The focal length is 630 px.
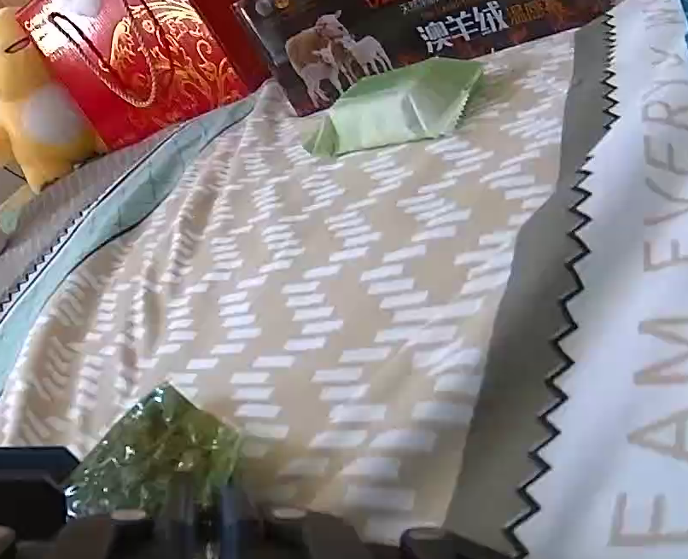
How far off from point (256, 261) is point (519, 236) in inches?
4.67

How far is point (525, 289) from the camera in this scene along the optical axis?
0.16 m

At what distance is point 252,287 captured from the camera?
9.67 inches

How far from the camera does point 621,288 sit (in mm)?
150

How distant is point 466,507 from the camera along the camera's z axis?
12.8 centimetres

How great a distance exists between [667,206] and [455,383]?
81mm

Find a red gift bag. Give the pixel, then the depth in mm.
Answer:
(143, 27), 537 mm

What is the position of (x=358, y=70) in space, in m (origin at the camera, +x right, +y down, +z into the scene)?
(0.012, -0.123, 0.363)

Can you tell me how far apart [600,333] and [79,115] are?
0.64 m

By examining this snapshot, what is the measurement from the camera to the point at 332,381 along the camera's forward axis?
181 millimetres

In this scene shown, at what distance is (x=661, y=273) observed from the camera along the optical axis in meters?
0.15

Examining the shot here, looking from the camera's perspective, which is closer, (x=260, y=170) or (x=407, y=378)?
(x=407, y=378)

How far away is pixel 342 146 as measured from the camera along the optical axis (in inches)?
11.92

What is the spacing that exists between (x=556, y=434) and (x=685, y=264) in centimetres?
5.7

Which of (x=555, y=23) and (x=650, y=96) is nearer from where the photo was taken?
(x=650, y=96)

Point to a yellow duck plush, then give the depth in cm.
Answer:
(28, 103), 62.3 cm

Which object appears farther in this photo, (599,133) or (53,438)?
(53,438)

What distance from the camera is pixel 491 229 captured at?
0.648 feet

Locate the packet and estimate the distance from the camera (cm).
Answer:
(160, 450), 15.7 cm

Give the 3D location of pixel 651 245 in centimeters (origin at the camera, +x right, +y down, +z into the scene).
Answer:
(8.2, -1.0, 15.5)
